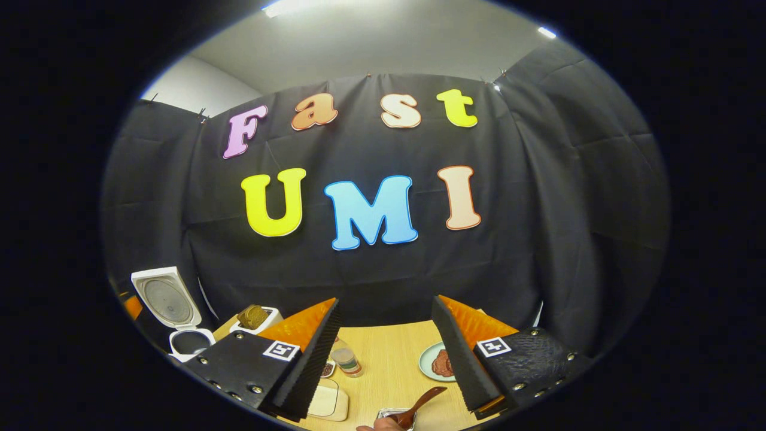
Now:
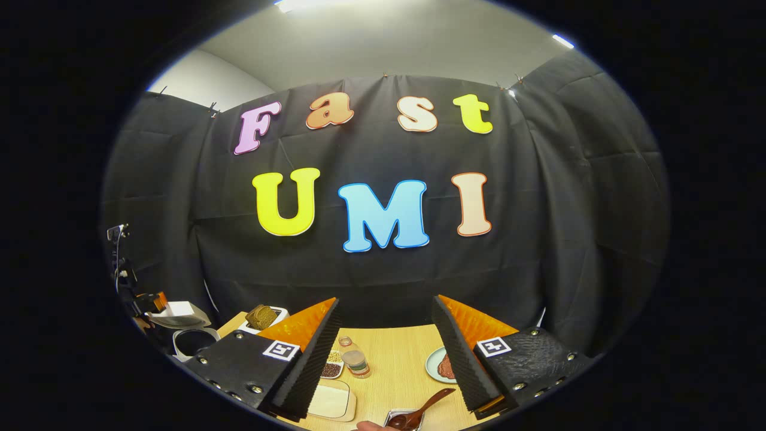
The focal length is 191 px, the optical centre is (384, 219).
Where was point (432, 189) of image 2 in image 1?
[419, 184]
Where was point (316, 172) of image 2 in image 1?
[302, 172]
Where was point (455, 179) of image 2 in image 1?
[441, 173]
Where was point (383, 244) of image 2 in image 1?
[371, 241]
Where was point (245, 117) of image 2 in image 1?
[233, 122]
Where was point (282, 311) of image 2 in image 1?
[273, 311]
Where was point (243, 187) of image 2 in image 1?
[232, 190]
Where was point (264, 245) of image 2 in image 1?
[255, 246]
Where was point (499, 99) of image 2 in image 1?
[483, 93]
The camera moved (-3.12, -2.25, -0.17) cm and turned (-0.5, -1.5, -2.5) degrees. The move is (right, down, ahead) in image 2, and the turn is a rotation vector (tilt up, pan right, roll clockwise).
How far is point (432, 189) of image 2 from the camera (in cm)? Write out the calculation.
In image 1: (419, 184)
Lens distortion: small
With the camera's turn undone = (419, 184) rotated by (0.5, 1.5, 2.5) degrees = (426, 184)
Disparity in x = 426 - 432 = -6 px, too small to triangulate
Depth by eye ≈ 74.3 cm
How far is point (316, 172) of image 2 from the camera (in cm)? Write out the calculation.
In image 1: (302, 172)
Lens distortion: too large to triangulate
Depth by eye ≈ 74.1 cm
